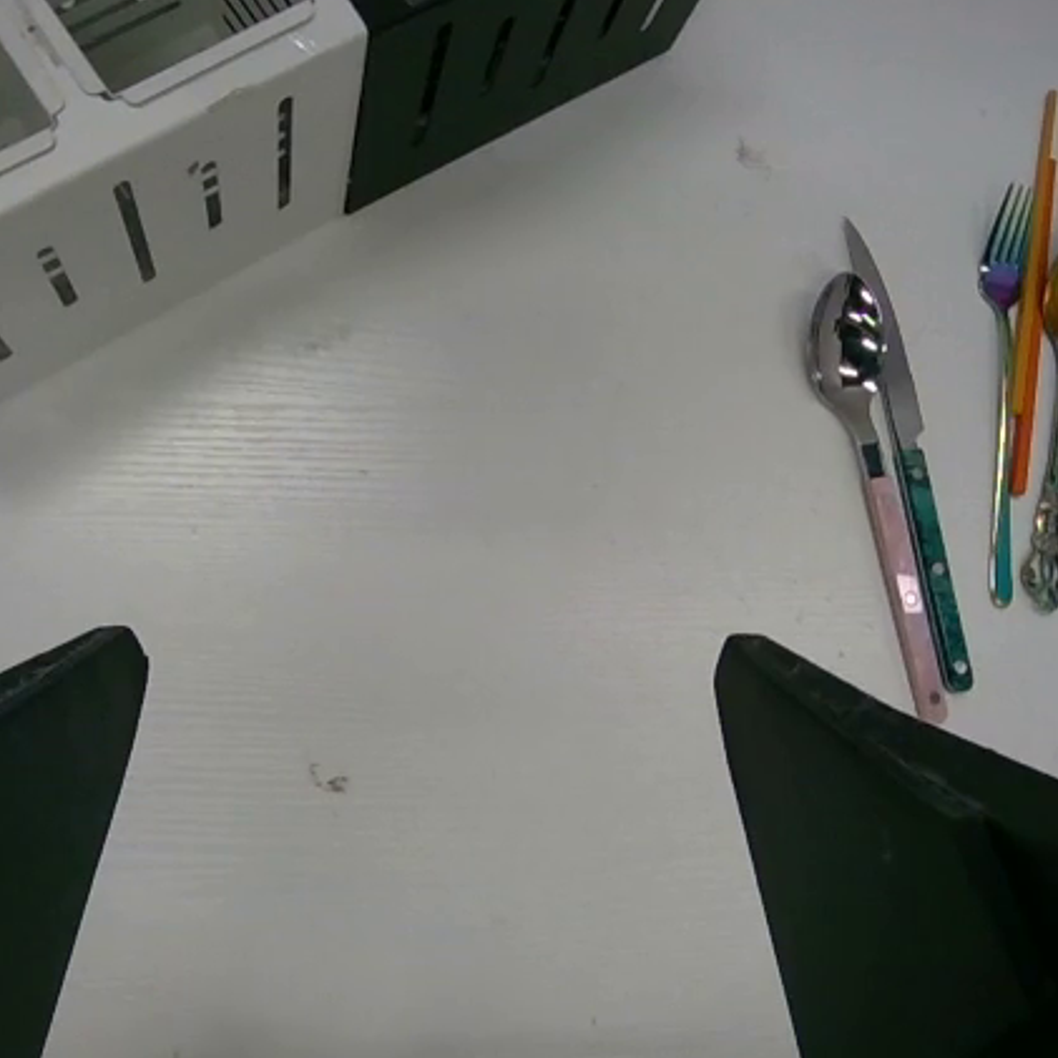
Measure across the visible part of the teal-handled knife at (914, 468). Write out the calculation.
Actual size ≈ 21.6 cm
Edge pixels: (867, 248), (962, 693)
Apparent size = √((962 - 867)² + (693 - 248)²) = 455 px
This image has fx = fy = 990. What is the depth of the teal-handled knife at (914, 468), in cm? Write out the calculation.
Distance = focal length · actual size / apparent size = 990 · 21.6 / 455 = 47.0 cm
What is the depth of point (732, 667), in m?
0.144
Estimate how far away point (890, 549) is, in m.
0.451
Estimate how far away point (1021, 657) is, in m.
0.456
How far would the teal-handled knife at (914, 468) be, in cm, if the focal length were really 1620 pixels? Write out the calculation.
Distance = focal length · actual size / apparent size = 1620 · 21.6 / 455 = 76.9 cm
